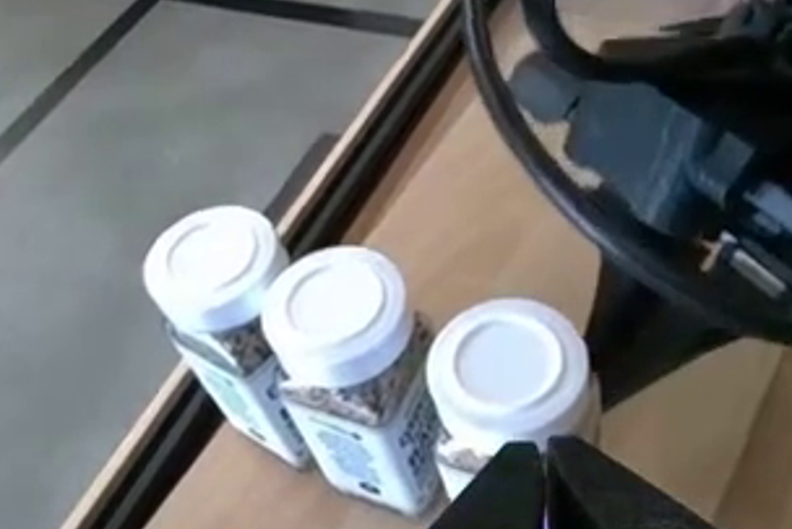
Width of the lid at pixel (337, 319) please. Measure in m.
Around 0.042 meters, I'd say.

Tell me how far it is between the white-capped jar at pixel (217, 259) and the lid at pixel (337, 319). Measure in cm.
roughly 5.1 centimeters

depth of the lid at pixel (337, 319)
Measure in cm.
24.9 centimeters.

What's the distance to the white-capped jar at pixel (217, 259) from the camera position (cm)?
Depth: 27.1 centimeters.

